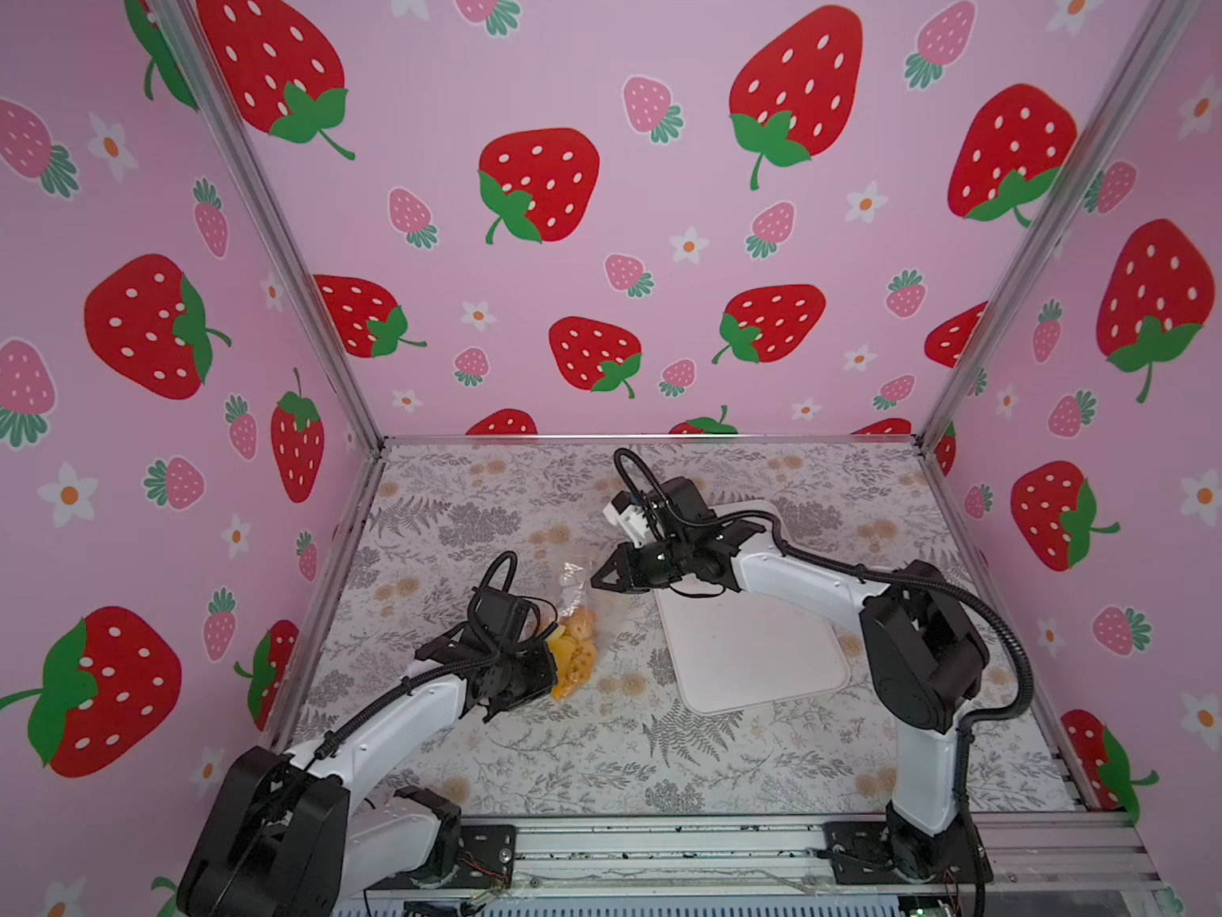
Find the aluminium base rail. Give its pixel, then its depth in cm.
(1054, 875), 74.4 cm
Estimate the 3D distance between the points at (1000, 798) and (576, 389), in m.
0.96
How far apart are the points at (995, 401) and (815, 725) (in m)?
0.67
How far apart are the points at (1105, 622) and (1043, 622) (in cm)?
12.5
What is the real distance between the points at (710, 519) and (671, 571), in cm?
9.4
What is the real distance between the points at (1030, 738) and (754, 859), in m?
0.45
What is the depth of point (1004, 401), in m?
1.04
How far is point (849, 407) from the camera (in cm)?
122.3
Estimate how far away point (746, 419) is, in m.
1.25
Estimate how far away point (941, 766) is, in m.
0.58
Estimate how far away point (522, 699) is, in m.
0.78
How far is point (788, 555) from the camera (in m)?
0.63
